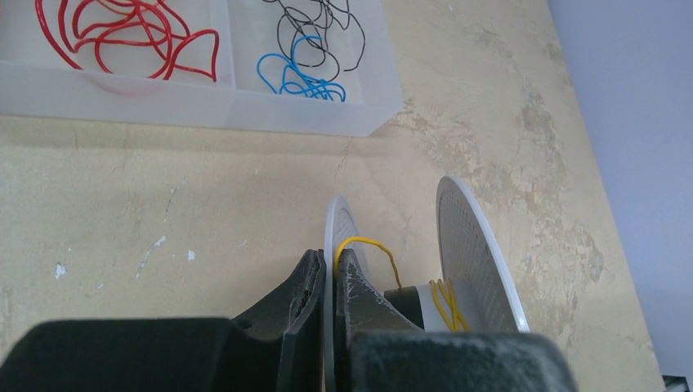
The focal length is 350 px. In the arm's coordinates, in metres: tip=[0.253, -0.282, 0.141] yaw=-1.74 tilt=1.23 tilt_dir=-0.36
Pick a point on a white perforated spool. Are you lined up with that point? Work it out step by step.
White perforated spool: at (472, 261)
Going straight down, the gripper lands at: (252, 286)
Error right in the picture ≈ 0.047 m
Error up in the picture ≈ -0.001 m
Picture right, in the arm's axes = (cos(yaw), sin(yaw)) = (cos(-1.74), sin(-1.74)) = (-0.168, -0.986)
Picture up, in the arm's axes = (-sin(yaw), cos(yaw)) = (0.986, -0.168)
Move = error right × picture right + error up × picture up = 0.047 × (-0.168, -0.986) + (-0.001) × (0.986, -0.168) = (-0.009, -0.046) m
Target = tip + move = (0.253, -0.282) + (-0.009, -0.046) = (0.244, -0.328) m
Distance to move = √((-0.009)² + (-0.046)²) = 0.047 m
Lined up (within 0.02 m)? 0.047 ≥ 0.02, so no
